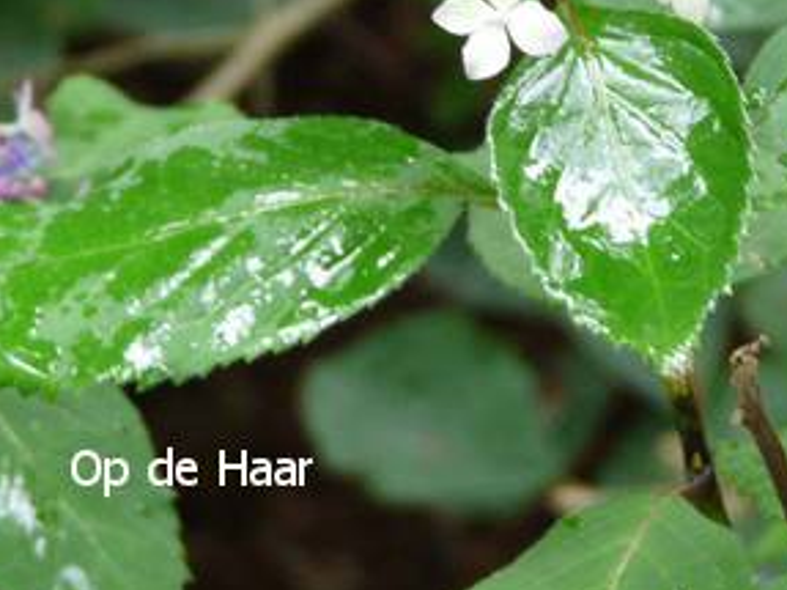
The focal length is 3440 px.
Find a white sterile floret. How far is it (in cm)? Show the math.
Location: (497, 26)
Edge pixels: (431, 20), (566, 31)
Apparent span = sqrt((566 - 431)^2 + (31 - 20)^2) = 135 px
Actual span: about 2.5 cm
Distance = focal length * actual span / apparent span = 3440 * 2.5 / 135 = 63.7 cm
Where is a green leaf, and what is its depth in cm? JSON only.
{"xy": [174, 256], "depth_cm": 63.6}
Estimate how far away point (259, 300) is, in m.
0.632
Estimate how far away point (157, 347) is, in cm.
62.4
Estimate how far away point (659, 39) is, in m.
0.637
